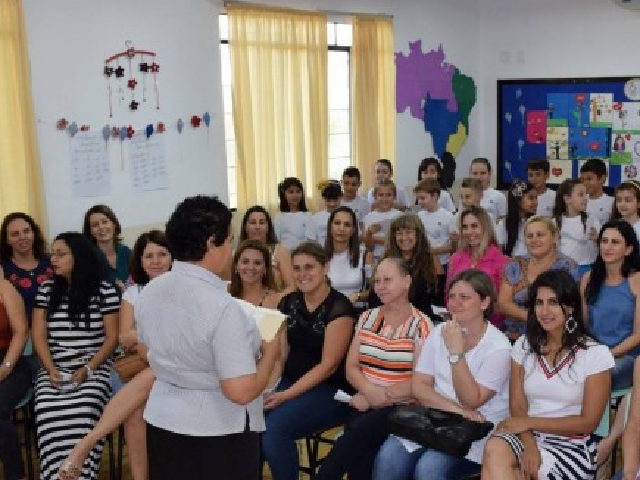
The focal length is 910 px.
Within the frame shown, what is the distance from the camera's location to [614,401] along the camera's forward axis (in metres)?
4.36

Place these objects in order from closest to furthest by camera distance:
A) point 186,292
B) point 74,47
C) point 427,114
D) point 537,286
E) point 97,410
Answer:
point 186,292, point 537,286, point 97,410, point 74,47, point 427,114

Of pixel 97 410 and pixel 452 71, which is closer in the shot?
pixel 97 410

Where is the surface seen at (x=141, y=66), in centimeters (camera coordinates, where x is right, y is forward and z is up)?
(-120, 638, 118)

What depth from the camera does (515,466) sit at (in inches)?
128

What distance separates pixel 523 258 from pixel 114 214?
2582mm

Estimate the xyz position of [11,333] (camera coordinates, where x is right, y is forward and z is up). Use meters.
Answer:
(-1.55, 4.80, -0.47)

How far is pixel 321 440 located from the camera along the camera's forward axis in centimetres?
427

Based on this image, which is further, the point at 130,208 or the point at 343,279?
the point at 130,208

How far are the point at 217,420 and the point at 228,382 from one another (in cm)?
16

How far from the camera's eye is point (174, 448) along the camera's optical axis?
2695mm

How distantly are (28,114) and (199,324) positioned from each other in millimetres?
3634

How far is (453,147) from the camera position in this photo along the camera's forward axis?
9.15m

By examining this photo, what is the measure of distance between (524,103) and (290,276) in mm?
4902

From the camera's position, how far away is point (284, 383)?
14.0 feet

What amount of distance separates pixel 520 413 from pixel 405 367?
22.9 inches

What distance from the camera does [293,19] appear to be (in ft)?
23.9

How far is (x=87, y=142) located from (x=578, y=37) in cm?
487

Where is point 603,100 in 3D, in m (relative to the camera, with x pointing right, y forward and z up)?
(2.70, 8.44, 1.33)

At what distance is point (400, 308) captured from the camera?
389 cm

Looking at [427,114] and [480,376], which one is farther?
[427,114]

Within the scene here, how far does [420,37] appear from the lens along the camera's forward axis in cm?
861

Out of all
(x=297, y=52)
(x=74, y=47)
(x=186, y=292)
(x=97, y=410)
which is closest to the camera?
(x=186, y=292)
